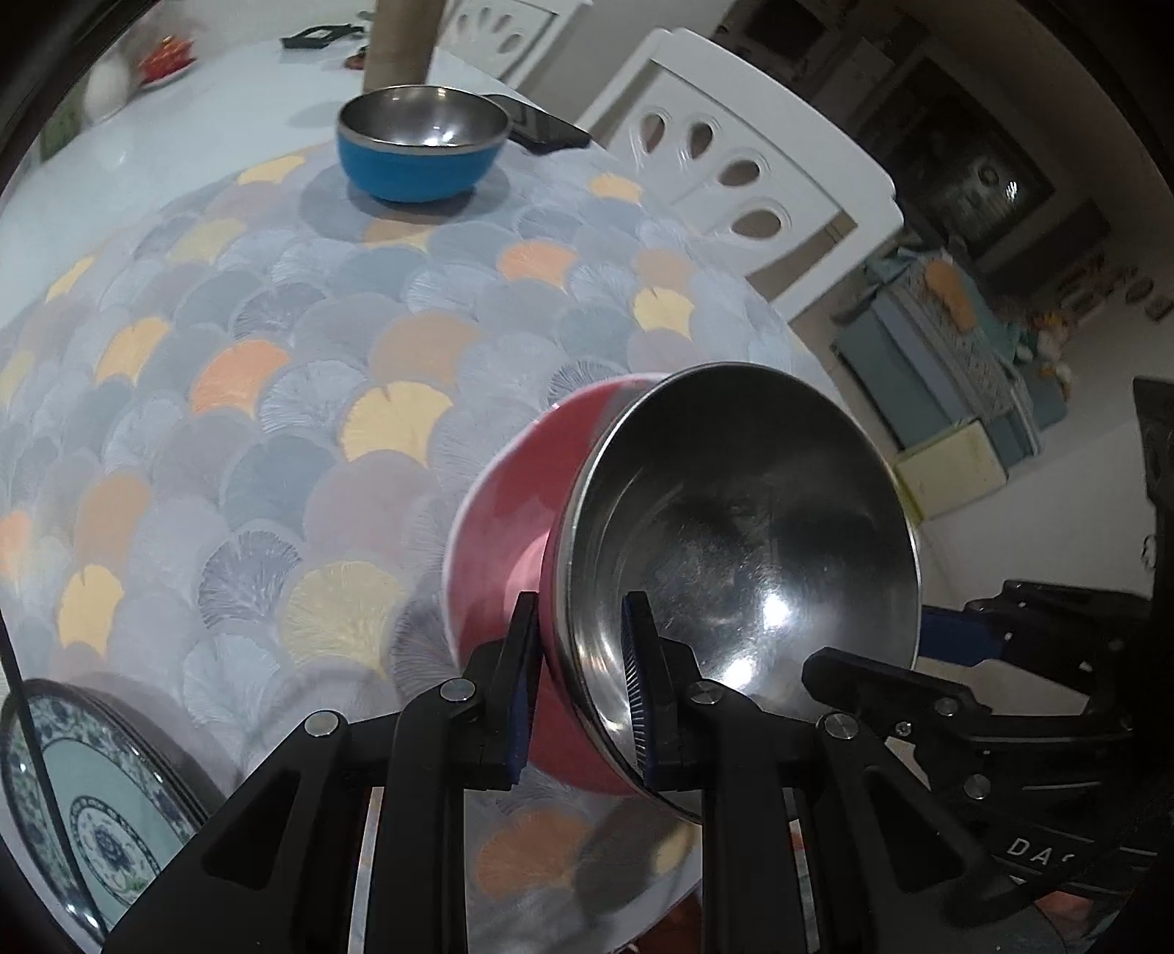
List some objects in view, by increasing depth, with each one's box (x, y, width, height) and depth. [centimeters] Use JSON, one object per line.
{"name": "blue metal bowl", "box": [338, 86, 173, 117], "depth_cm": 23.4}
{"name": "black smartphone", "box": [486, 94, 105, 60], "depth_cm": 31.8}
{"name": "white chair", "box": [577, 29, 326, 292], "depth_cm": 35.5}

